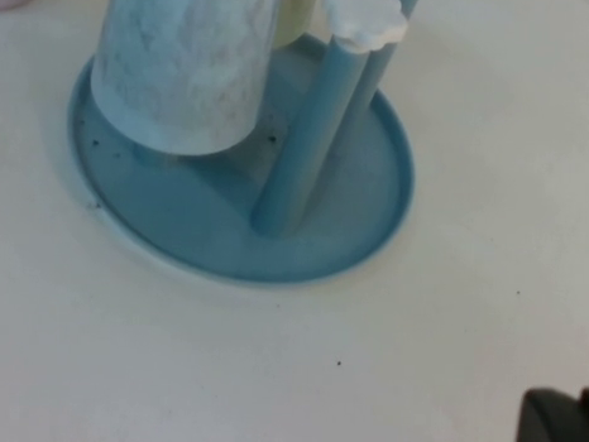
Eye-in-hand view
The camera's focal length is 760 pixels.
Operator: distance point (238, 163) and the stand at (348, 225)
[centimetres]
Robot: Roughly 6.8 centimetres
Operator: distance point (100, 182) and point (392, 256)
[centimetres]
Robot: Roughly 15.7 centimetres
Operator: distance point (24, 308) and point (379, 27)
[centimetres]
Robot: Roughly 19.1 centimetres
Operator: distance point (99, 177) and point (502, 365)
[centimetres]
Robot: Roughly 22.4 centimetres
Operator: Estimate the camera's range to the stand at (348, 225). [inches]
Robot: Roughly 16.2 inches
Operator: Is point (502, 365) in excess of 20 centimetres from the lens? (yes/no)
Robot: Yes
